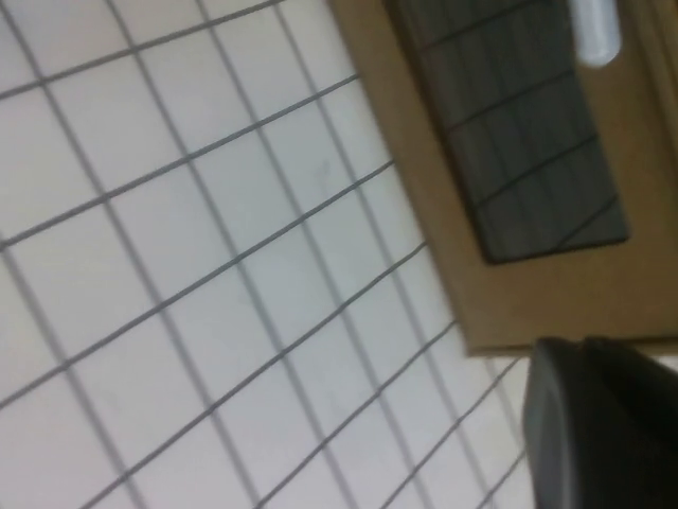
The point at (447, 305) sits 36.2cm from the camera.
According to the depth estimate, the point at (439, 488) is 34.2cm from the camera.
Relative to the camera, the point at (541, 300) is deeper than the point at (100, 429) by 7.6cm.
